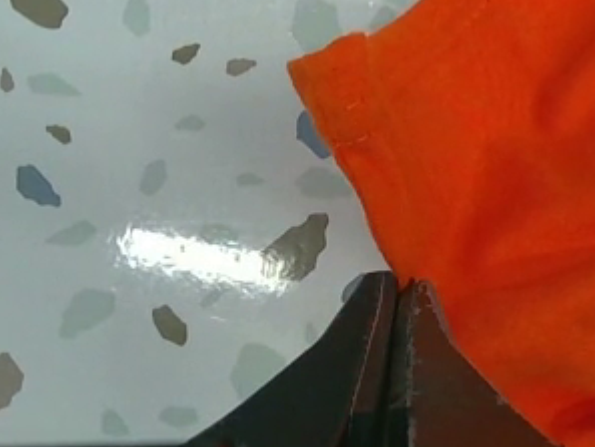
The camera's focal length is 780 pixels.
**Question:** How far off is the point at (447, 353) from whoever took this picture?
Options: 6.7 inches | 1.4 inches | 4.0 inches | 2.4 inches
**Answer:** 4.0 inches

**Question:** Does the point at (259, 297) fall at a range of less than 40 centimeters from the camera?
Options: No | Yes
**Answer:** Yes

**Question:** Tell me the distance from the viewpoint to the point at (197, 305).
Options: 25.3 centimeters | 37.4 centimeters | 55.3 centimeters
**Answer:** 25.3 centimeters

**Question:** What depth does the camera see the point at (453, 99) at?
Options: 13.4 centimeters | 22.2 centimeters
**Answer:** 22.2 centimeters

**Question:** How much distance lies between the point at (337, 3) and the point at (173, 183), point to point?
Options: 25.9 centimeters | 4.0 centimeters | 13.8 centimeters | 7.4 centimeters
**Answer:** 7.4 centimeters

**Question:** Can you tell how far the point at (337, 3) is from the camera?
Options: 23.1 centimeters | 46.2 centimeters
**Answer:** 23.1 centimeters

